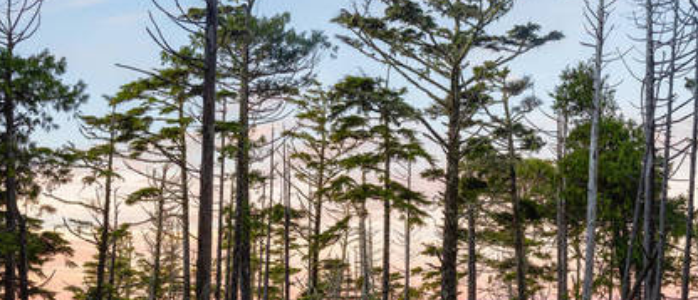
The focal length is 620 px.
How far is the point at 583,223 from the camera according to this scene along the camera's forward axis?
17.2m

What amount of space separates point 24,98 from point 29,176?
2691 millimetres

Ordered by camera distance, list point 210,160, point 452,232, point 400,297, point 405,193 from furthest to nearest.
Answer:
1. point 400,297
2. point 405,193
3. point 452,232
4. point 210,160

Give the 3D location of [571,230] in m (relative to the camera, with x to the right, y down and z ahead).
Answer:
(6.64, 2.41, 17.79)

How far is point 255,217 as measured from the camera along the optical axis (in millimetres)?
22764

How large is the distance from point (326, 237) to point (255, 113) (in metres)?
4.28

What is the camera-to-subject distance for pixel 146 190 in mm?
19128

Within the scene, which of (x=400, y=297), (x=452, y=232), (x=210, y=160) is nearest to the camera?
(x=210, y=160)

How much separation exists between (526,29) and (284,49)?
701 centimetres

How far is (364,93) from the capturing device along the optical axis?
15.8 meters

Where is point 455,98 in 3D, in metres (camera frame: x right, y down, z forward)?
(2.68, -1.31, 15.29)

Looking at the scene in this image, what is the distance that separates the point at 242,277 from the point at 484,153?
25.1ft

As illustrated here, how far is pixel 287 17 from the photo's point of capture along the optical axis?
59.7 ft

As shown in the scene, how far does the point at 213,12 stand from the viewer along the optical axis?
24.6ft

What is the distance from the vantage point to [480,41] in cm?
1525

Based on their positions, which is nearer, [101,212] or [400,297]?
[101,212]

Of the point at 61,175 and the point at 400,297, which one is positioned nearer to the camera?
the point at 61,175

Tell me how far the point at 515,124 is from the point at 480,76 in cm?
209

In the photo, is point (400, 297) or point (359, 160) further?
point (400, 297)

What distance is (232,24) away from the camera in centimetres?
1739

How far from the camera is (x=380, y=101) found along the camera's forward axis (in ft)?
49.7

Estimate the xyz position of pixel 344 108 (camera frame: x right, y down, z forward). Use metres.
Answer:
(-0.07, -1.15, 17.07)

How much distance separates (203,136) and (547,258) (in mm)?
15658
